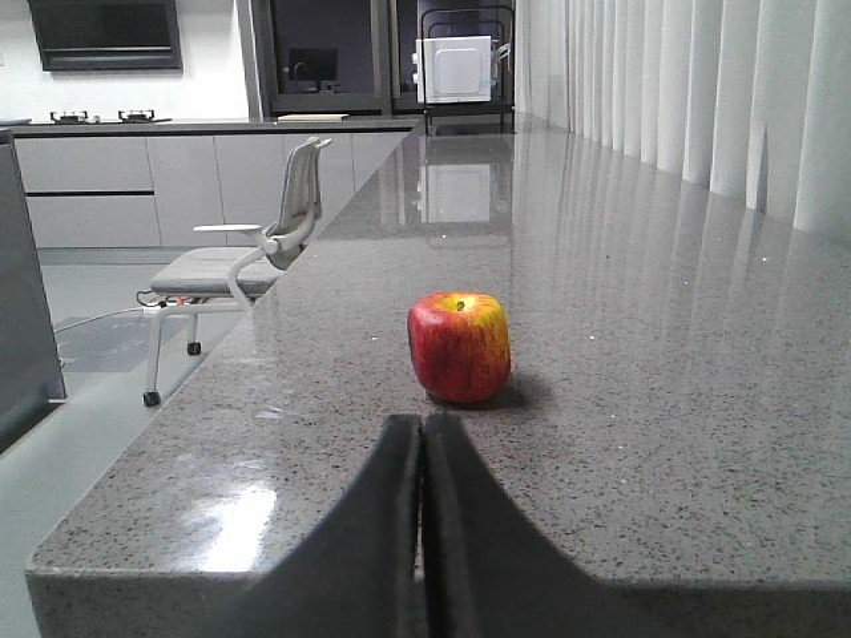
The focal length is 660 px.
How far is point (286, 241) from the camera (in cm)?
217.0
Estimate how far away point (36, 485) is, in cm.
184.0
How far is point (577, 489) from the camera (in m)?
0.338
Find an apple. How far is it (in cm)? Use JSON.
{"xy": [459, 342], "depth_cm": 40.9}
